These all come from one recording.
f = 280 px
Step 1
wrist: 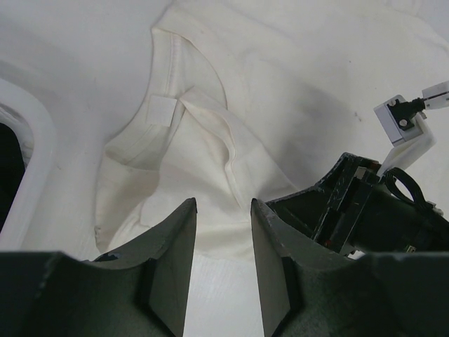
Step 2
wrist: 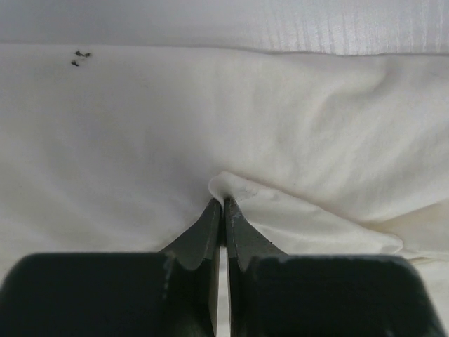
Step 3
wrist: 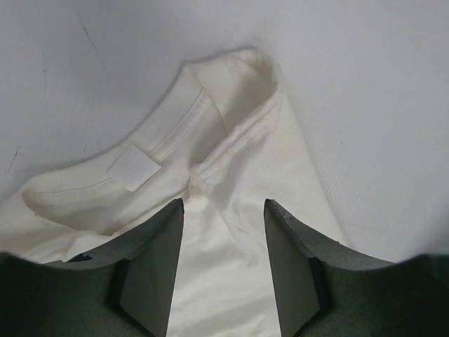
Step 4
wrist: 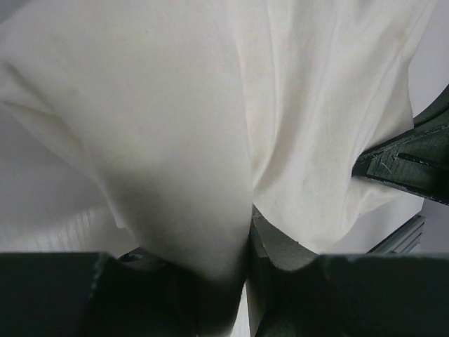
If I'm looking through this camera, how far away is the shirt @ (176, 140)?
4.0 inches.
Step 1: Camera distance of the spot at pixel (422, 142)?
8.3 inches.
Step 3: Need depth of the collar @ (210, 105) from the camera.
8.2 inches.
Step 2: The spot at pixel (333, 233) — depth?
5.8 inches.
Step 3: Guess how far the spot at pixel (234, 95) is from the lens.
8.3 inches.
